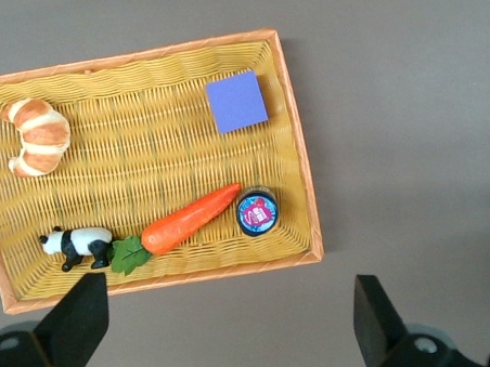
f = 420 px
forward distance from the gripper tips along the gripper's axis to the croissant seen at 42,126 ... 35 cm.
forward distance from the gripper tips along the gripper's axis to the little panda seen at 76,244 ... 35 cm.
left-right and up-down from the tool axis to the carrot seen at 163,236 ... 11 cm to the left / 9 cm down.
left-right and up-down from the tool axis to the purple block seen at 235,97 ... 2 cm to the left / 8 cm up.
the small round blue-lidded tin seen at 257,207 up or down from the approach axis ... Down.
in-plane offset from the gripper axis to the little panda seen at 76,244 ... 22 cm to the left / 10 cm down.
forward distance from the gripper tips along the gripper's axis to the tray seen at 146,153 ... 39 cm.
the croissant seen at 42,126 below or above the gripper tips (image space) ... Above.
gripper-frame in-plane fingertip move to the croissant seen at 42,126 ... 25 cm to the left / 5 cm up.
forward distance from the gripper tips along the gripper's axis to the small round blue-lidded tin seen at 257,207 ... 31 cm.
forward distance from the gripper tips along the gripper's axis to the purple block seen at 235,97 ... 33 cm.
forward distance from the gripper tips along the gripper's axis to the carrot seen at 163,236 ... 35 cm.
